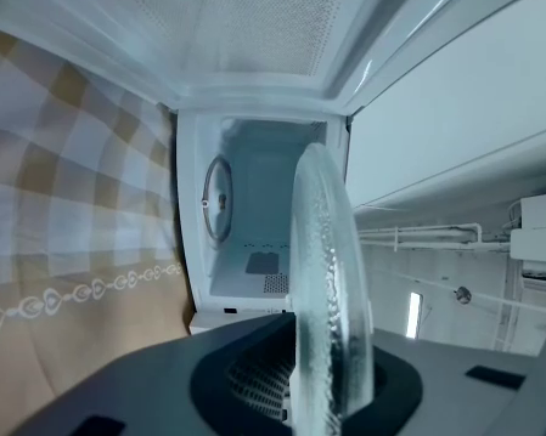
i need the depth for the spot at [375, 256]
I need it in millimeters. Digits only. 4388
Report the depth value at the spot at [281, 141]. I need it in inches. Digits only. 18.2
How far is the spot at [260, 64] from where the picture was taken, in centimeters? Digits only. 13.7
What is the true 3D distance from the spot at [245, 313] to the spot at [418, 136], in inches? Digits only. 41.3
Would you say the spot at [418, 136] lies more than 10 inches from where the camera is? yes
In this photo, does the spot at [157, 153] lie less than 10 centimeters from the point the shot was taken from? no
